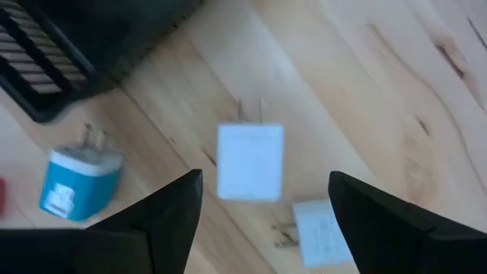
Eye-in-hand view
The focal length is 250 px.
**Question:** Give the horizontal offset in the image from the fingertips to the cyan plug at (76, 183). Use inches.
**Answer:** 4.2 left

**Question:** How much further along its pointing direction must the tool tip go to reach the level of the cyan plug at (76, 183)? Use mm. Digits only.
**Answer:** 26

